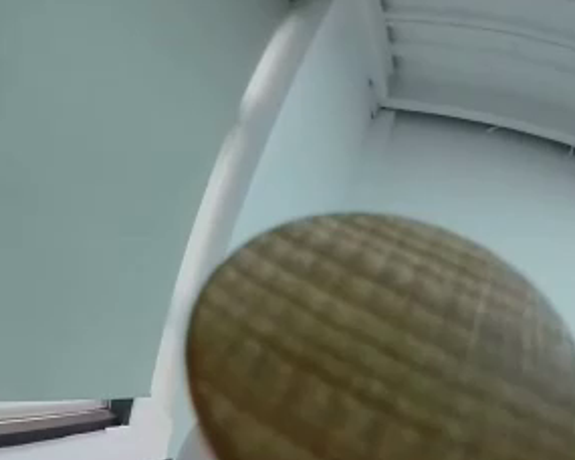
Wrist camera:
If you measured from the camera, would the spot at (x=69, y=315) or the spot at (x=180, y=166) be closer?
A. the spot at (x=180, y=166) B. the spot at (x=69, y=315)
B

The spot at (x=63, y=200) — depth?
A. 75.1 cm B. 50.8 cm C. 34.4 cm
A

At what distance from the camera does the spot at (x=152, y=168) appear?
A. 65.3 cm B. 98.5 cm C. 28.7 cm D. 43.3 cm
B

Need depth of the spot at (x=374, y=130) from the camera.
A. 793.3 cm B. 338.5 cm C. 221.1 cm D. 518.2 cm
C

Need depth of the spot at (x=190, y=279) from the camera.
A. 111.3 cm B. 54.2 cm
A

